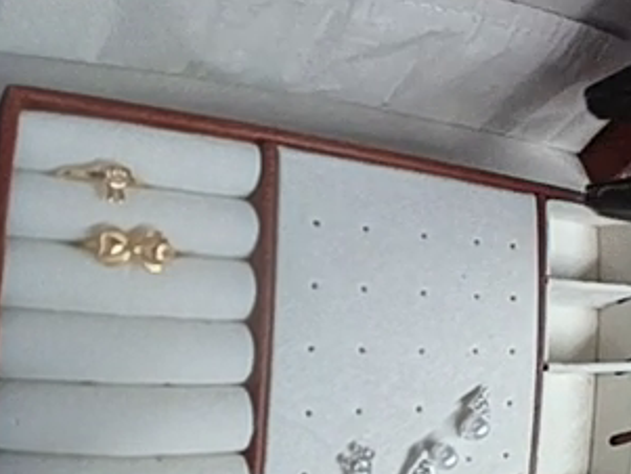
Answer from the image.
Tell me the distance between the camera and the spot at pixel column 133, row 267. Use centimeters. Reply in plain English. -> From the lens, the spot at pixel column 133, row 267 is about 14cm away.
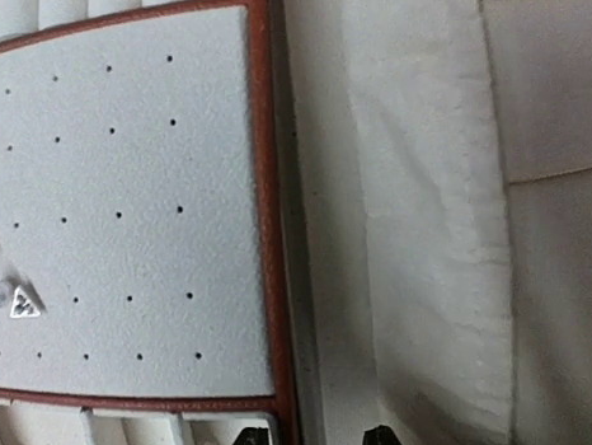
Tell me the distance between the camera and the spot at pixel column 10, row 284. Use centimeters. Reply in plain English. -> From the lens, the spot at pixel column 10, row 284 is about 10cm away.
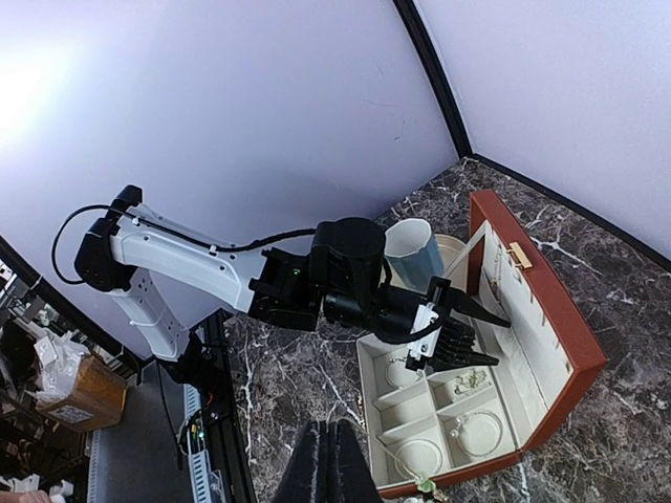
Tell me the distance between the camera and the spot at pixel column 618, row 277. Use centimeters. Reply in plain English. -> From the lens, the spot at pixel column 618, row 277 is about 41cm away.
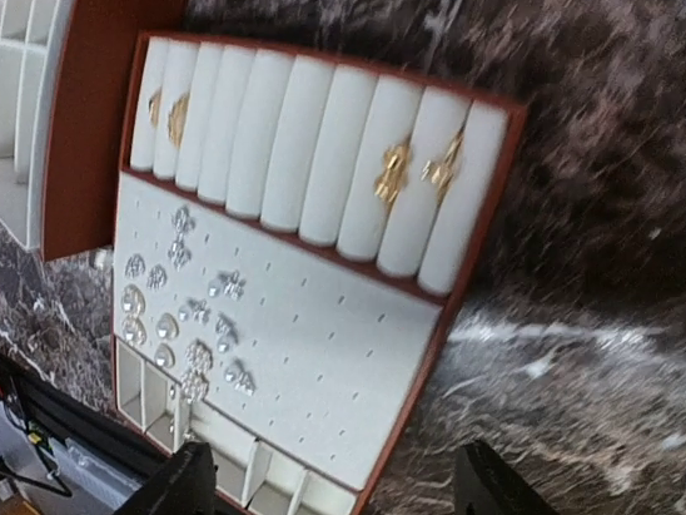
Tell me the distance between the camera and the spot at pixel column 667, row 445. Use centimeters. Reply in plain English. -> From the lens, the spot at pixel column 667, row 445 is about 12cm away.
